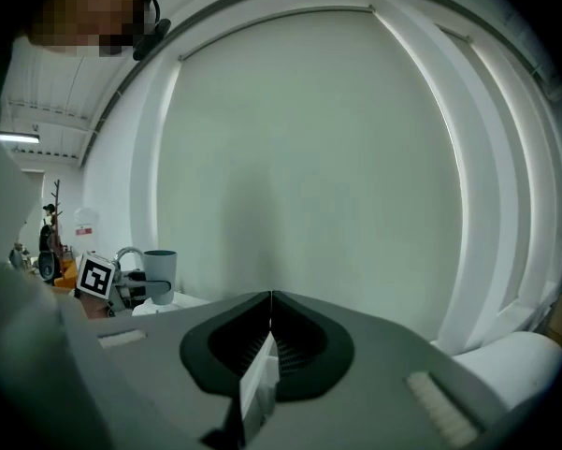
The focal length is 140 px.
Find the cup and give the pixel.
<160, 272>

